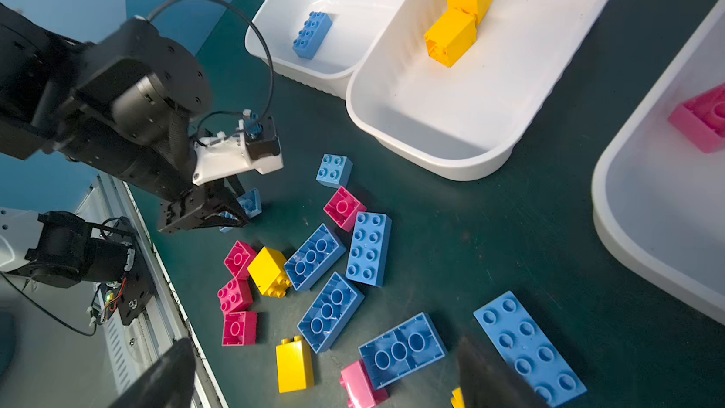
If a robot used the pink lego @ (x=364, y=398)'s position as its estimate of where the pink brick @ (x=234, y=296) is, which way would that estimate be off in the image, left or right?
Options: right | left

right

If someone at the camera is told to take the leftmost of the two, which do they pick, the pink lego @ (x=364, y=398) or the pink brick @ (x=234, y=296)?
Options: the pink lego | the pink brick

the pink brick

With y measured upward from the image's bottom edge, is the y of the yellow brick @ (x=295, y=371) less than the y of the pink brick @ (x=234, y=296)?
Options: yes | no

yes

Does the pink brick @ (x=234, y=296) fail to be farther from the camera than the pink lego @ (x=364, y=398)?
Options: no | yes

no

